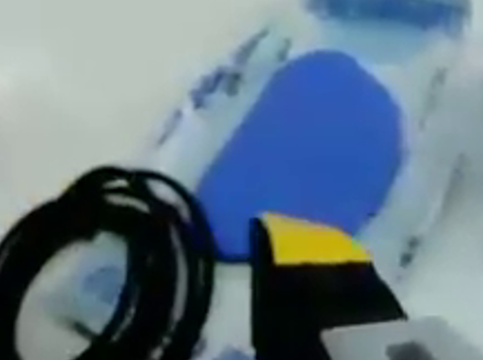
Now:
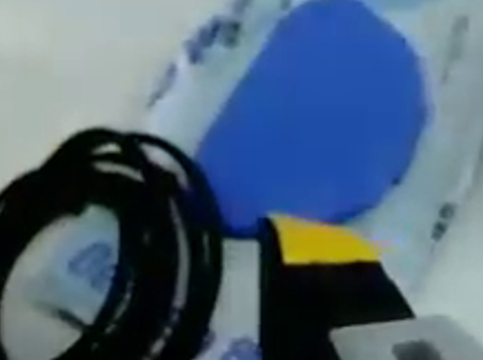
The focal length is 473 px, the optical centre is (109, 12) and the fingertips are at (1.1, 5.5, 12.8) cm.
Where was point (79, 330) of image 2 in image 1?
[89, 339]
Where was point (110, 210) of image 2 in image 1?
[119, 236]
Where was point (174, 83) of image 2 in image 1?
[179, 126]
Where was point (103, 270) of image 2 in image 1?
[112, 288]
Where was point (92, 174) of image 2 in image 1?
[104, 205]
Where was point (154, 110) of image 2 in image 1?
[160, 150]
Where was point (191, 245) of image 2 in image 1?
[189, 267]
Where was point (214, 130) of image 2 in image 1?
[214, 169]
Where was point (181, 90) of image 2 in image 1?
[185, 132]
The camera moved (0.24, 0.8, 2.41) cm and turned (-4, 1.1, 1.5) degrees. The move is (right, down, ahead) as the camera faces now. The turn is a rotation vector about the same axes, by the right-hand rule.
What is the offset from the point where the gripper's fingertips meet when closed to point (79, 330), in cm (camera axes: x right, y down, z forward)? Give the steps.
Match in image 1: (89, 339)
Lens distortion: too large to triangulate
Depth by eye ~ 13.8 cm
Right of the camera ~ -1.1 cm
Down from the camera ~ 11.1 cm
From the fingertips = (right, down, depth) - fingertips = (-1.1, 11.1, 13.8) - (1.1, 5.5, 12.8) = (-2.2, 5.6, 1.0) cm
Would closing now pinch that exact spot? no
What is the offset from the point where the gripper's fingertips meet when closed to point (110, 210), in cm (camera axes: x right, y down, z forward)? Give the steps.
Match in image 1: (119, 236)
Lens distortion: too large to triangulate
Depth by eye ~ 15.6 cm
Right of the camera ~ 0.0 cm
Down from the camera ~ 7.0 cm
From the fingertips = (right, down, depth) - fingertips = (0.0, 7.0, 15.6) - (1.1, 5.5, 12.8) = (-1.1, 1.5, 2.8) cm
Would closing now pinch that exact spot? no
